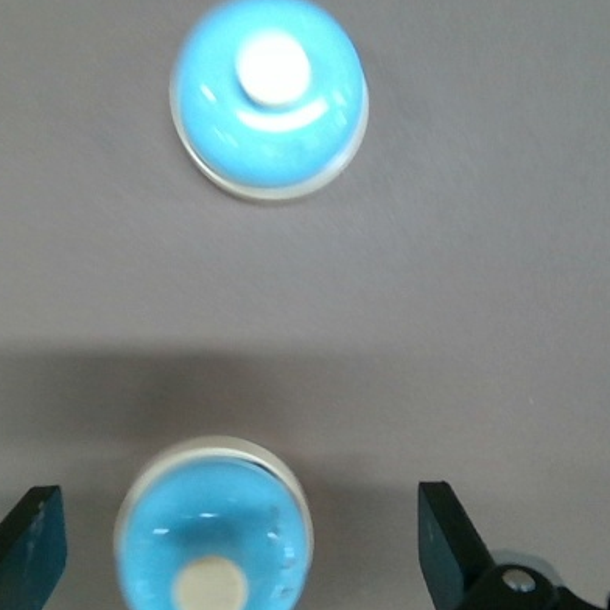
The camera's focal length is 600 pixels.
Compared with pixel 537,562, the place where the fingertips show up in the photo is higher.
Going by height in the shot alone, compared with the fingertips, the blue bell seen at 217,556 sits lower.
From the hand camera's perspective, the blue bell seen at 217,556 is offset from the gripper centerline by 2.0cm down.
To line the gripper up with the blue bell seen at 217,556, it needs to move 0.7cm left.
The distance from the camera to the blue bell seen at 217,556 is 17.0cm.
